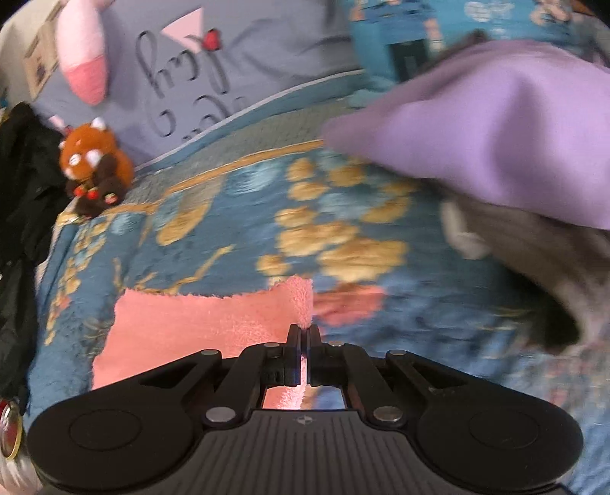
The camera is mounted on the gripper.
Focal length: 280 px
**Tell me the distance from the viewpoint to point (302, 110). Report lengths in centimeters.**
40 cm

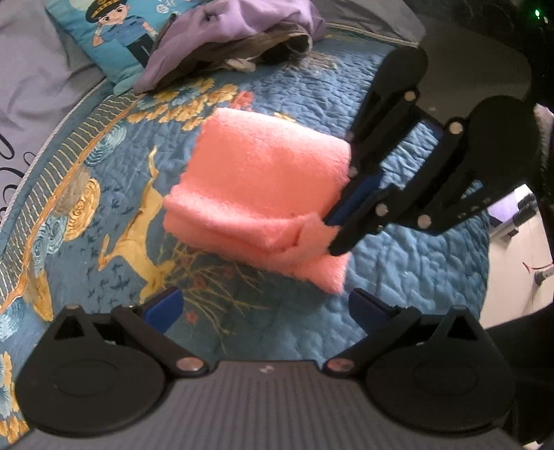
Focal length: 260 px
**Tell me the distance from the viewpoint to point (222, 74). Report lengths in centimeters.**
38 cm

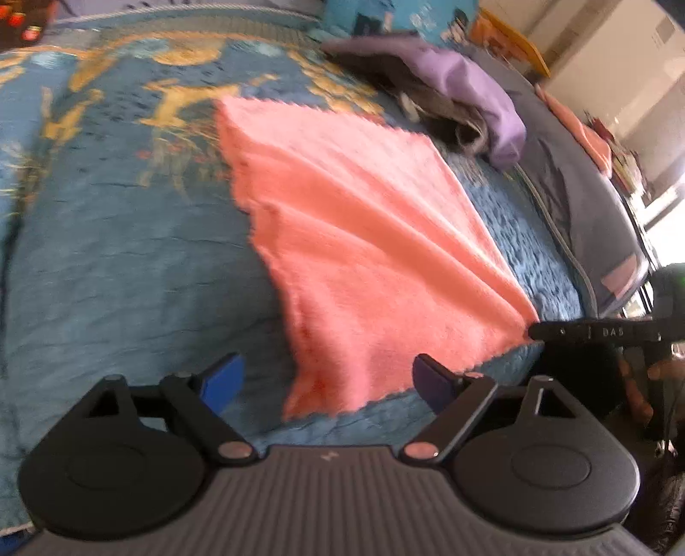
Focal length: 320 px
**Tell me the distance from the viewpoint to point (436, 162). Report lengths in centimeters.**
37 cm

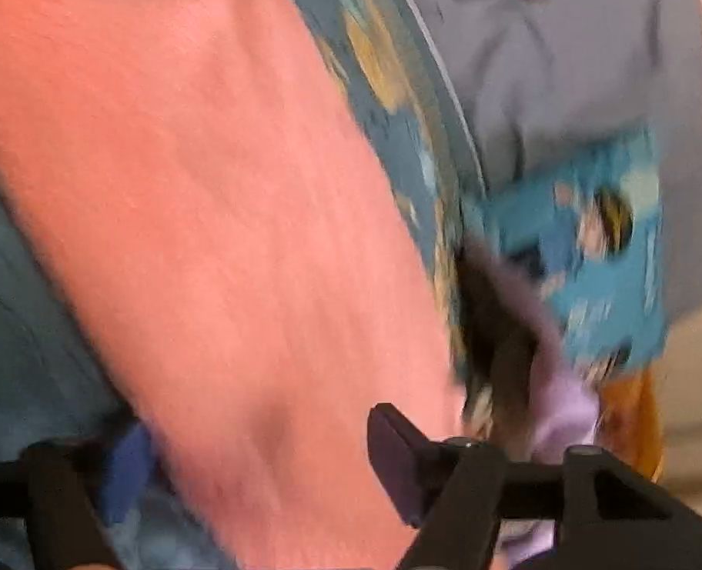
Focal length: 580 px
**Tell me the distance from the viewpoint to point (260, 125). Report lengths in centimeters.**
24 cm

